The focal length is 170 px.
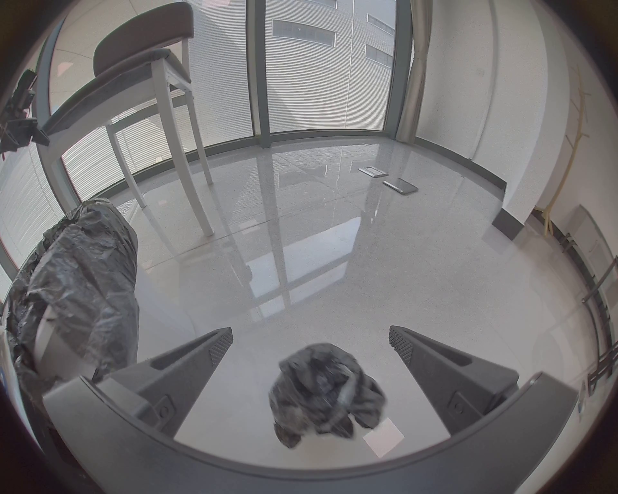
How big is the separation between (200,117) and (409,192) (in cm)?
131.1

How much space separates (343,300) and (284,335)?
0.123m

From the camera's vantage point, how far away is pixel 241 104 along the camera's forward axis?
0.868 metres

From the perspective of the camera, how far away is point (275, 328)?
0.260 meters

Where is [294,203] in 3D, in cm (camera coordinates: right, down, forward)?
(-4.6, -14.0, 52.4)

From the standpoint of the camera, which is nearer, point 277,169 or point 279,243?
point 279,243

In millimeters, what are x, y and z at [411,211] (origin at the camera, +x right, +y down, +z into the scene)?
(357, -126, 515)

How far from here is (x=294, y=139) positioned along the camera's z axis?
3.738ft

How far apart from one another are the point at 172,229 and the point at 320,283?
0.491 meters

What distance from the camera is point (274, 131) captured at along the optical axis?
3.606ft

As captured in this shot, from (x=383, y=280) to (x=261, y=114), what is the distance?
3.753ft

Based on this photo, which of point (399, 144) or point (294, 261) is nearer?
point (294, 261)

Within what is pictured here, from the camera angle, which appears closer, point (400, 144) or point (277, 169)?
point (277, 169)

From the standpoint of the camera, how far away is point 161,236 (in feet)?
1.361

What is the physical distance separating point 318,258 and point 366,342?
0.197m

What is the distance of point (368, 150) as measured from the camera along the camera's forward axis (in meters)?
1.074

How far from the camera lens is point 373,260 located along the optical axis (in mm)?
363

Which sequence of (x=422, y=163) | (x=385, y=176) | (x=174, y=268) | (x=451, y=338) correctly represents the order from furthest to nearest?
(x=422, y=163) > (x=385, y=176) > (x=174, y=268) > (x=451, y=338)

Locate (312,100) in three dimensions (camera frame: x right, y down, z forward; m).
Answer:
(0.025, -1.187, 1.069)

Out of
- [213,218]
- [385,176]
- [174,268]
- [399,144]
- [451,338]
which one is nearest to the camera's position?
[451,338]

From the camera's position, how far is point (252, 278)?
32.9cm

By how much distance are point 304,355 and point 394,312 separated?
0.735ft

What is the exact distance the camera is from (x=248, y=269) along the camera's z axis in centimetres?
34.2
